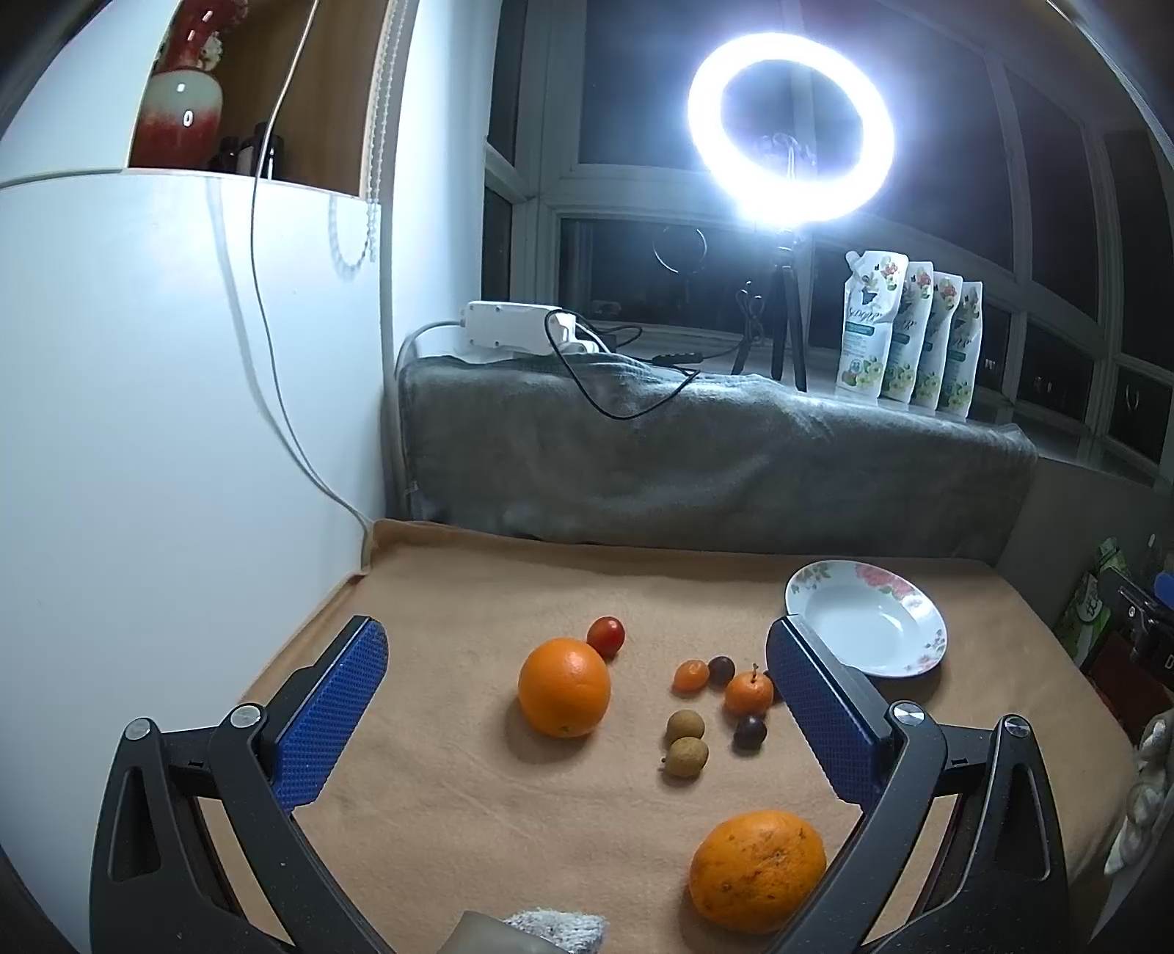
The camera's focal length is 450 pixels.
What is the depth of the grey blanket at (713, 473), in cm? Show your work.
True size ≈ 18.2 cm
Endpoints: (707, 550), (722, 375)
Size in pixels = sqrt((722 - 707)^2 + (550 - 375)^2) = 176 px
Distance = focal length * true size / size in pixels = 450 * 18.2 / 176 = 46.5 cm
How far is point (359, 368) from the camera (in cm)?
40.4
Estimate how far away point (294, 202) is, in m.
0.256
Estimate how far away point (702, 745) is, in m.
0.251
